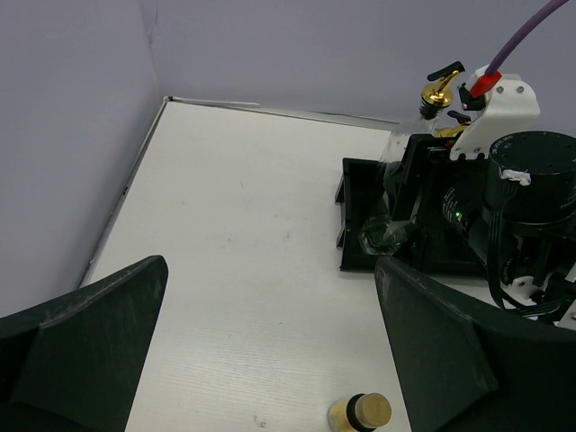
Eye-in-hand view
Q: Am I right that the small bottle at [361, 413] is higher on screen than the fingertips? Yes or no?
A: no
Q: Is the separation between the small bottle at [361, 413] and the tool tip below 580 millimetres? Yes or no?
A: yes
